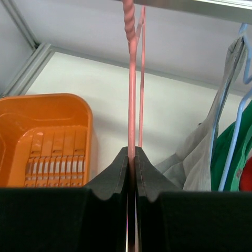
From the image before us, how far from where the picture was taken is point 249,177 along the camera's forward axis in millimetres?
484

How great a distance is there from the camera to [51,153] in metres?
0.58

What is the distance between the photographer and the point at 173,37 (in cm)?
58.7

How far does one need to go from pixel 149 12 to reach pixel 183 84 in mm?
252

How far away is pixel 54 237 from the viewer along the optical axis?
0.03 metres

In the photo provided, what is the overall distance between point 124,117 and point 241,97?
0.39m

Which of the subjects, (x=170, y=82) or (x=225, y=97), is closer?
(x=225, y=97)

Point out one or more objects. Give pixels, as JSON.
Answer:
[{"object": "pink wire", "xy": [132, 78]}]

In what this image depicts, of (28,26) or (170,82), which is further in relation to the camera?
(28,26)

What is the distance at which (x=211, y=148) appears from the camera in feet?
0.90

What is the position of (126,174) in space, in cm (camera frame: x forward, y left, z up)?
(9.8, 0.0, -2.3)

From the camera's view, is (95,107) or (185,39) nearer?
(185,39)

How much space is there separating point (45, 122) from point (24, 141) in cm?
8.8

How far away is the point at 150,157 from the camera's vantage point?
579 millimetres

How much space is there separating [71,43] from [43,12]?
0.13 meters

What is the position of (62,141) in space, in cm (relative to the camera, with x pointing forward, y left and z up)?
(59.8, 18.3, -4.3)

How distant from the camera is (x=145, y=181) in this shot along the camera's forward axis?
3.30 inches

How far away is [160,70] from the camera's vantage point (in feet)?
2.34
